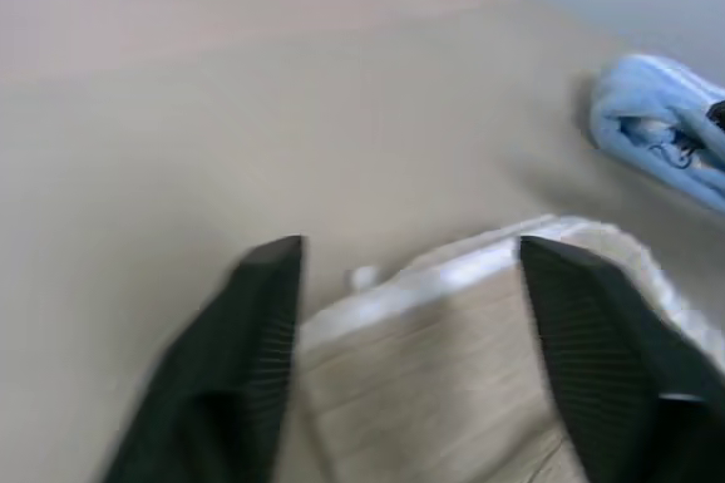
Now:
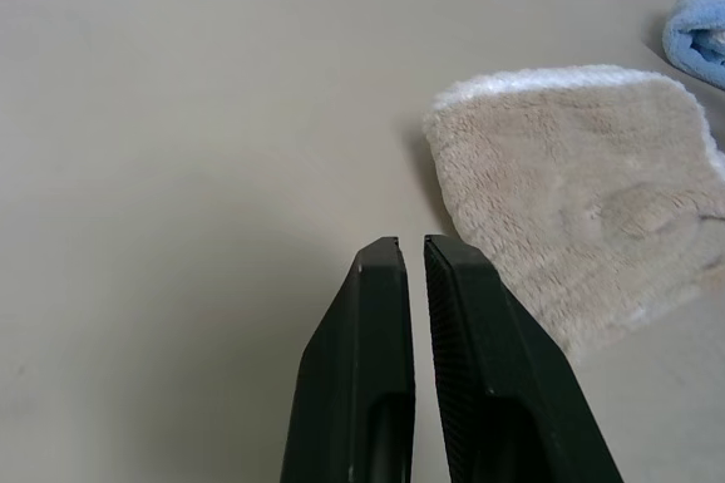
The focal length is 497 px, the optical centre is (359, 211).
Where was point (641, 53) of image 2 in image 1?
[566, 131]
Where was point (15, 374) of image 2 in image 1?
out of view
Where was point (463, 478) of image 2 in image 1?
on the gripper
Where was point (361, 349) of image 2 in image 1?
on the gripper
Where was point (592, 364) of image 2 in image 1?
out of view
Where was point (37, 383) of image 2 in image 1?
out of view
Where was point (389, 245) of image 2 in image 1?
on the gripper
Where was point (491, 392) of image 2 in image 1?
on the gripper
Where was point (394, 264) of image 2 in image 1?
on the gripper
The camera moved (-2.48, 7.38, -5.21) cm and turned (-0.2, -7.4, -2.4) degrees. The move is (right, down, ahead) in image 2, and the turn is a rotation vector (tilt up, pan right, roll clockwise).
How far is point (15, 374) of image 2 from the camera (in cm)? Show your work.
Match in image 1: out of view, so can't triangulate
Depth by eye ≈ 12.8 cm
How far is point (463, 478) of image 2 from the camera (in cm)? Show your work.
Match in image 1: it moves with the camera, so can't triangulate
Depth by eye ≈ 6.9 cm
